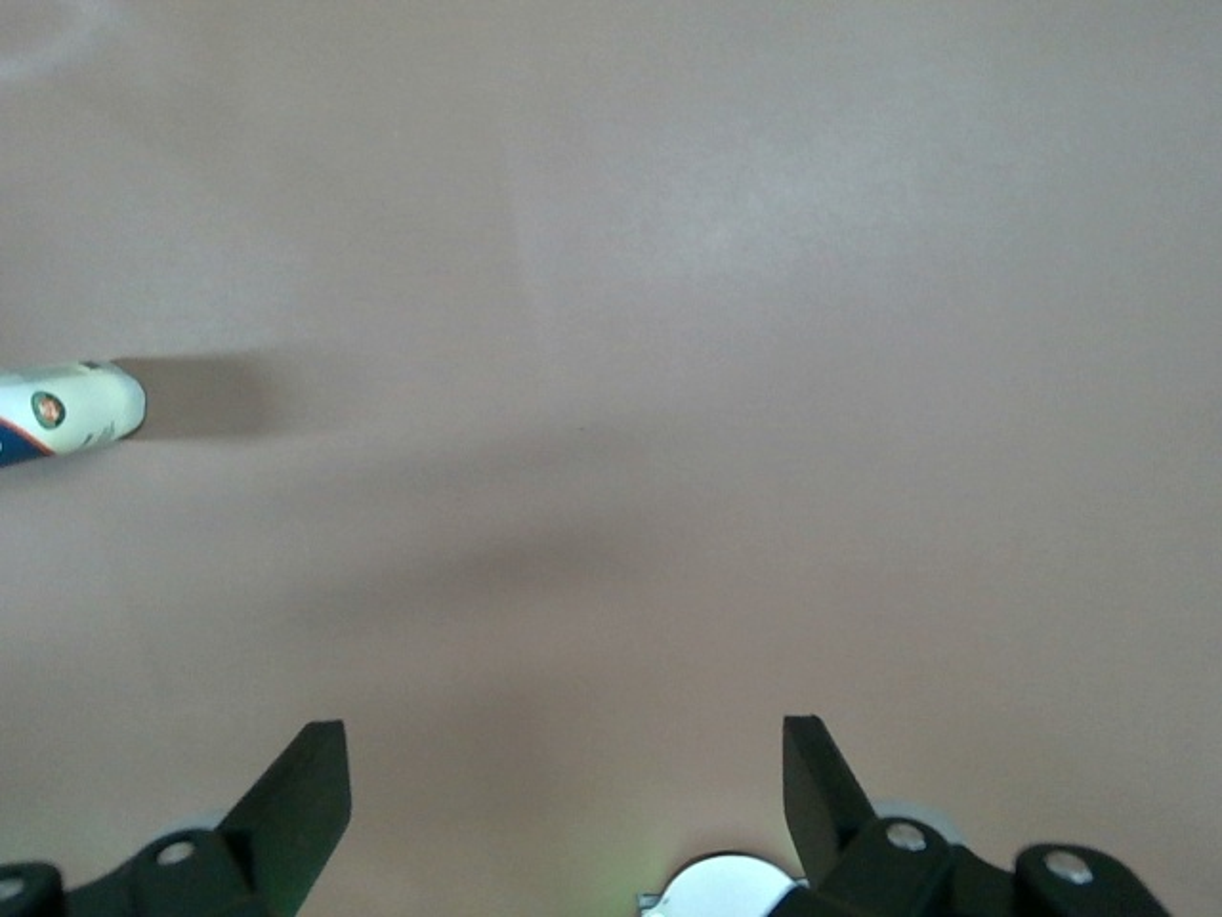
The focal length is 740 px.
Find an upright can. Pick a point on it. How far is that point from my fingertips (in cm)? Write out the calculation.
Where the fingertips would meet: at (566, 730), depth ≈ 16.4 cm
Upright can: at (67, 413), depth ≈ 57.0 cm
Ahead = object depth - fingertip depth = 57.0 - 16.4 = 40.6 cm
Right of the fingertips ≈ -41.6 cm
Down from the fingertips ≈ -9.7 cm
Straight-line distance = √(ahead² + right² + down²) = √(40.6² + (-41.6)² + (-9.7)²) = 58.9 cm
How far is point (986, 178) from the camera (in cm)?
60.1
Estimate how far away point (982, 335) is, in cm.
62.6
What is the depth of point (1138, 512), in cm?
65.2
